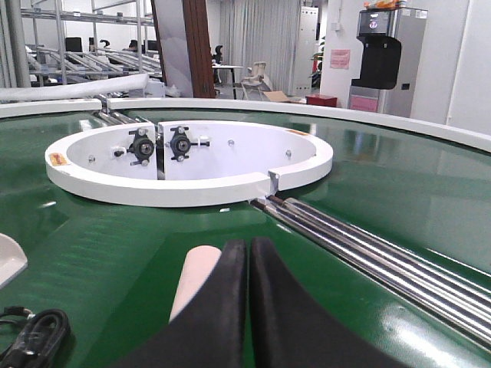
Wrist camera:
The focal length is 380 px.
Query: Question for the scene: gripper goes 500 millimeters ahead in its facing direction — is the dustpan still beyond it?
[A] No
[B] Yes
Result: [A]
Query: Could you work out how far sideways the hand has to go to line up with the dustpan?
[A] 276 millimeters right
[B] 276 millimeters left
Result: [B]
